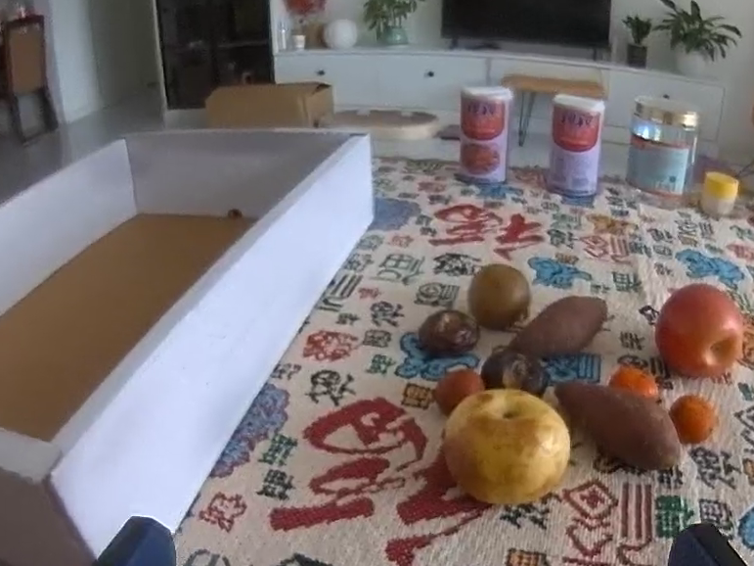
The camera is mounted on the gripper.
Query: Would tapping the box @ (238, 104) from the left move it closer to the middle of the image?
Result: yes
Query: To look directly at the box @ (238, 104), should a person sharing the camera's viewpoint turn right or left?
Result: left
